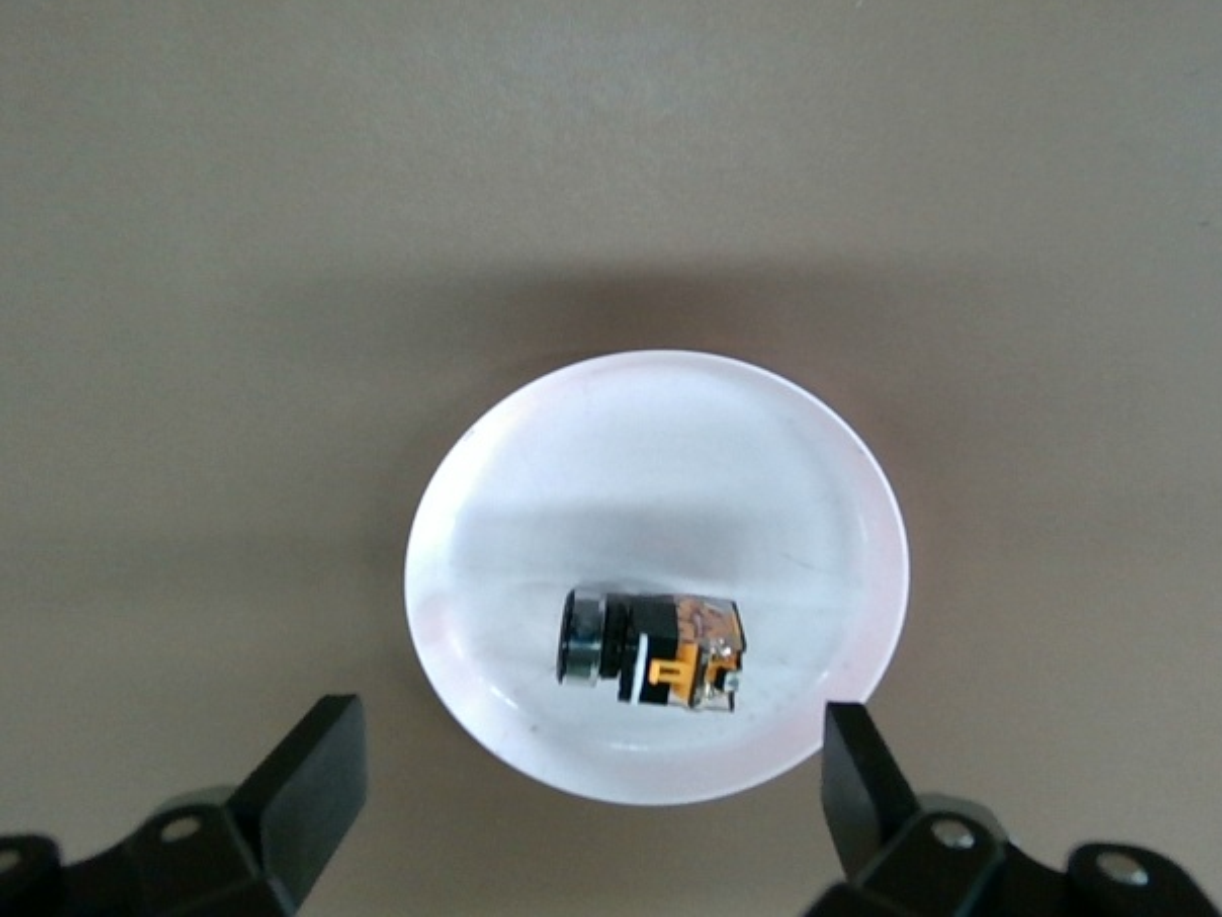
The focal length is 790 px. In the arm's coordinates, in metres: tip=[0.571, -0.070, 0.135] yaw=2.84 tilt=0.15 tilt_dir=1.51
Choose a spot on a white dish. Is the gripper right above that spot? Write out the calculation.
White dish: pixel (650, 470)
Where the gripper would land: (607, 501)
Offset right in the image ~ 0.016 m
Offset up in the image ~ 0.011 m
Image right, in the arm's axes = (cos(yaw), sin(yaw)) = (cos(2.84), sin(2.84)) = (-0.955, 0.297)
Image up, in the arm's axes = (-sin(yaw), cos(yaw)) = (-0.297, -0.955)
Move = offset right * image right + offset up * image up = 0.016 * (-0.955, 0.297) + 0.011 * (-0.297, -0.955) = (-0.019, -0.006) m
Goal = tip + move = (0.571, -0.070) + (-0.019, -0.006) = (0.552, -0.076) m
Distance to move = sqrt((-0.019)**2 + (-0.006)**2) = 0.01992 m
Lined up (within 0.02 m)? 0.01992 < 0.02, so yes
